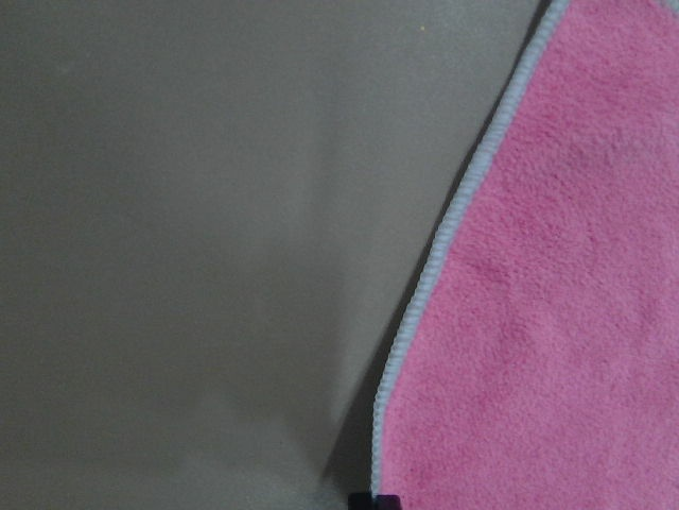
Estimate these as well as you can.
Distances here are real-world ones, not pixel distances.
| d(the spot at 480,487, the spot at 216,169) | 147 millimeters |
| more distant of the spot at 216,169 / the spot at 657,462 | the spot at 657,462 |
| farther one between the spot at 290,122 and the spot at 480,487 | the spot at 480,487 |
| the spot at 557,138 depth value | 179 millimeters |
